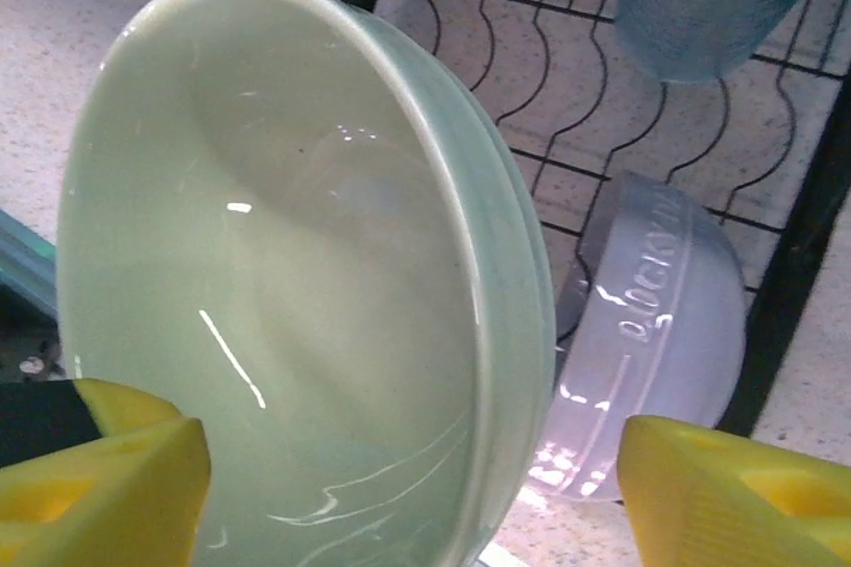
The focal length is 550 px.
From the camera's view, does the blue-grey tumbler at pixel (x=706, y=16) add to the count of things on the gripper's right side?
[A] yes
[B] no
A

In photo terms, if a rope tied to the blue-grey tumbler at pixel (x=706, y=16) is pulled leftwards, does the blue-grey tumbler at pixel (x=706, y=16) move away from the centre or toward the centre?
[A] away from the centre
[B] toward the centre
B

